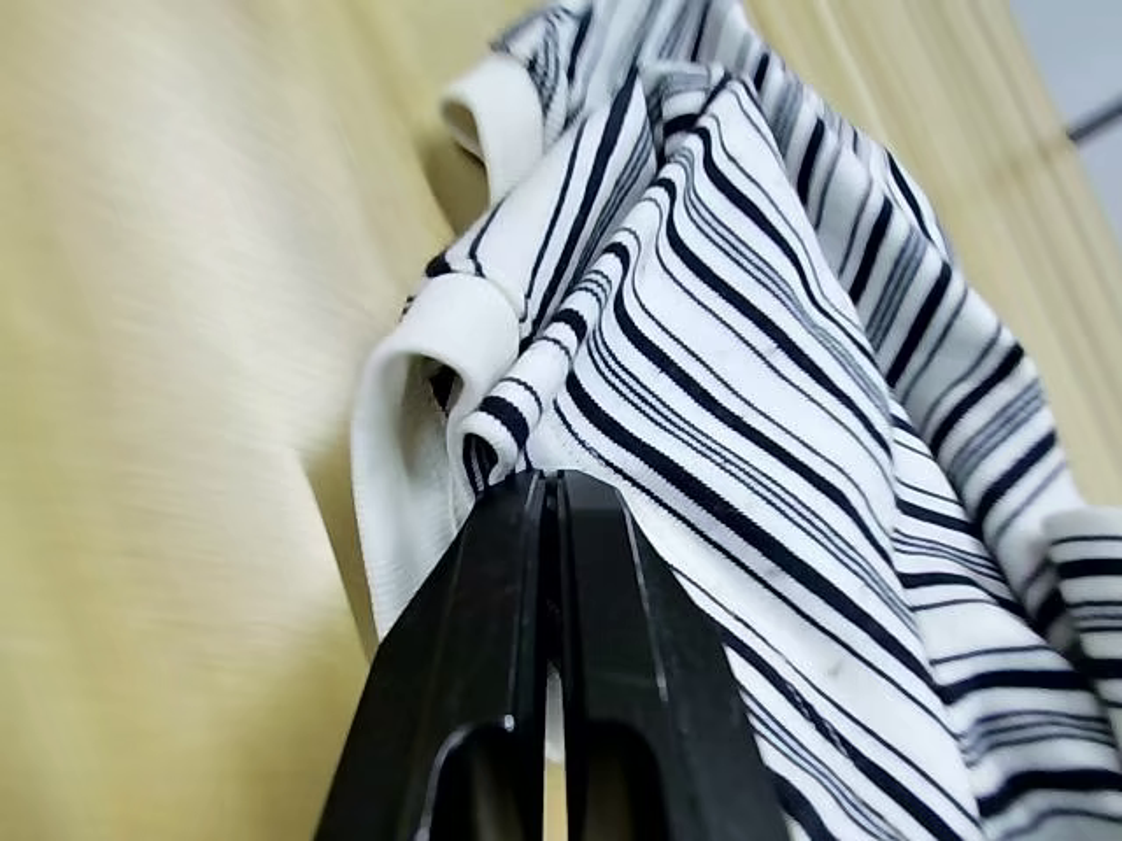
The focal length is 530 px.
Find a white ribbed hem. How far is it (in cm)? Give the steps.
Pixel: (414, 498)
Endpoints: (370, 597), (465, 276)
Size in the image = √((465 - 370)² + (597 - 276)²) = 335 px
Real size ≈ 6.2 cm
Distance from the camera = focal length · real size / size in the image = 530 · 6.2 / 335 = 9.8 cm
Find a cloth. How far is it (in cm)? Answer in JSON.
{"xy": [707, 305], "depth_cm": 13.1}
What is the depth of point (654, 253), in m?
0.125
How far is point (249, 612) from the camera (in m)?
0.096
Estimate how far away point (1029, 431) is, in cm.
16.0
